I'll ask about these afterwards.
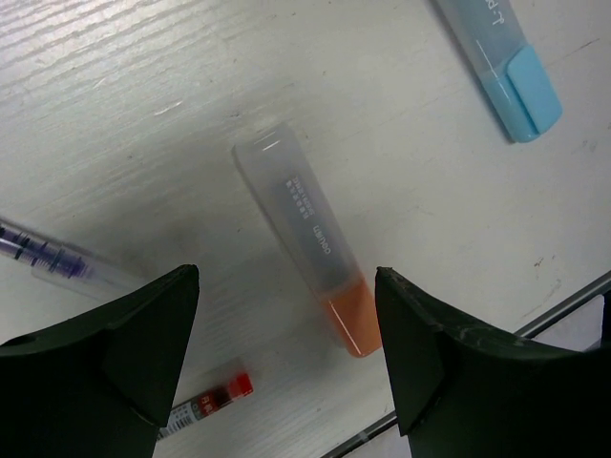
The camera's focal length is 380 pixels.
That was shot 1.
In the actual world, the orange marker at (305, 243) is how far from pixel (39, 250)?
Around 98 millimeters.

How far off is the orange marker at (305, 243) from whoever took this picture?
Around 156 millimeters.

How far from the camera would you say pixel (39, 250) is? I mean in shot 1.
Around 130 millimeters.

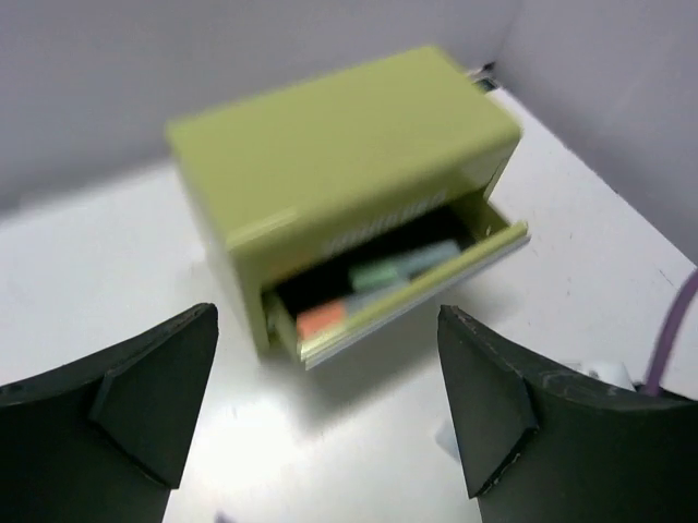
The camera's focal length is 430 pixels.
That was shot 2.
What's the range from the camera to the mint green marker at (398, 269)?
Around 410 millimeters.

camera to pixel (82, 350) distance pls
Around 448 millimeters.

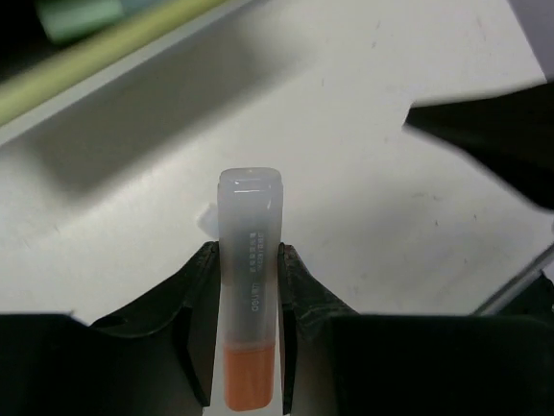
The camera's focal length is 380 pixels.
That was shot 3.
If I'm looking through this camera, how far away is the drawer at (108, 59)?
Around 184 millimeters.

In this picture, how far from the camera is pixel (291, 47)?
Around 365 millimeters.

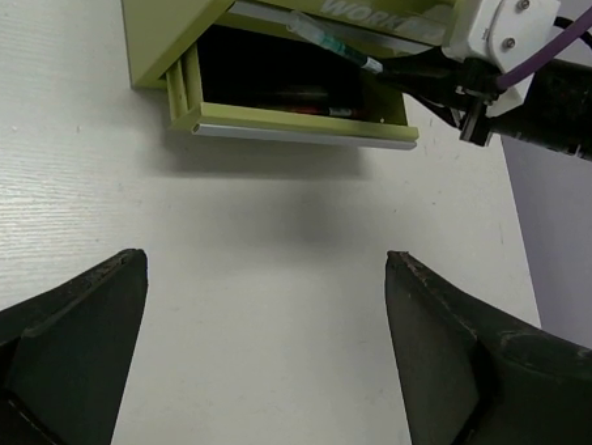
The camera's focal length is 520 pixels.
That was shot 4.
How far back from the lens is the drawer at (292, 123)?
Around 404 millimeters.

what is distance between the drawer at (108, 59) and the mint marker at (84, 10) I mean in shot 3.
Around 63 millimeters.

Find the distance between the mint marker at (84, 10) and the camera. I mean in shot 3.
Around 218 millimeters.

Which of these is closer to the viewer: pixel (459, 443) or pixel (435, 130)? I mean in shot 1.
Pixel (459, 443).

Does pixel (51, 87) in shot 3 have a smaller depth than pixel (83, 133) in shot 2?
Yes.

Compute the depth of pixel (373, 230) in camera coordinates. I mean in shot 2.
Around 364 millimeters.

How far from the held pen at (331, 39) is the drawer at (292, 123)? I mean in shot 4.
Around 70 millimeters.

